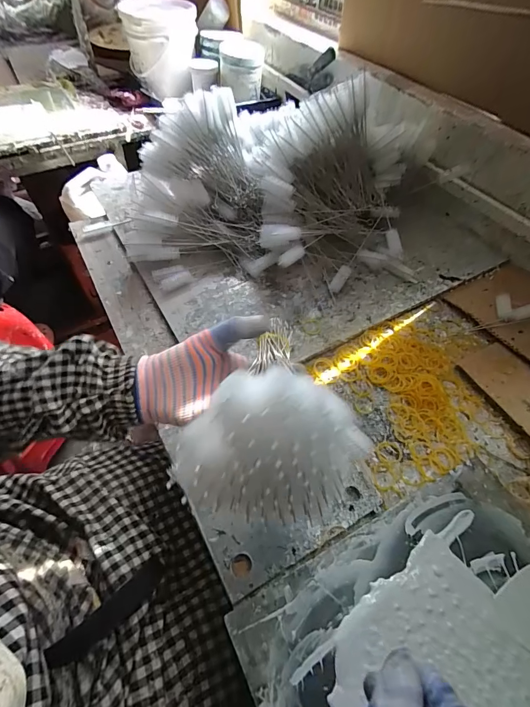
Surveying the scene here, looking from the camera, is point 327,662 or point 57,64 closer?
point 327,662

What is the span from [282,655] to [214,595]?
13.8cm

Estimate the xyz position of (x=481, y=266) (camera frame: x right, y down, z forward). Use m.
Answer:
(0.375, -0.151, 0.630)

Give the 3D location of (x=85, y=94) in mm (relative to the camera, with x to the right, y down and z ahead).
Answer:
(-493, -712, 1000)

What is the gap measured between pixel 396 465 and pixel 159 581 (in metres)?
0.306

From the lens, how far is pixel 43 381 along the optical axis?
0.309m

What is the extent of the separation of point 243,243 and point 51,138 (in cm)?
60.8

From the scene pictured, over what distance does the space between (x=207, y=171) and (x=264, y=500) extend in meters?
0.549

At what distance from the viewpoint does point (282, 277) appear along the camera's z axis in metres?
0.609

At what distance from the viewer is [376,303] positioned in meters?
0.576

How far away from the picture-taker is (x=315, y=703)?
31.4 cm

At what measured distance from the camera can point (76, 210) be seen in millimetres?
883

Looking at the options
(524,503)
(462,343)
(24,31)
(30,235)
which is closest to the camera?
(524,503)

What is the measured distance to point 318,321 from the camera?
554 mm

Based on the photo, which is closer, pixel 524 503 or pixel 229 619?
pixel 229 619

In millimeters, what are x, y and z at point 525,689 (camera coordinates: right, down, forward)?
(224, 289, 313)

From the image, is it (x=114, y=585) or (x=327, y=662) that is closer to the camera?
(x=327, y=662)

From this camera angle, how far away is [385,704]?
17.5 cm

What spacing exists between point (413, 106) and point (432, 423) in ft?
1.935

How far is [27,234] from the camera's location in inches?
57.98

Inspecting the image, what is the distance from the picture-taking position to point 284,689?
315 millimetres

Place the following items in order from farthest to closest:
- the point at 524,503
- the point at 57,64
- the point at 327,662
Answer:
1. the point at 57,64
2. the point at 524,503
3. the point at 327,662

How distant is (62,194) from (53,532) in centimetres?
77.0
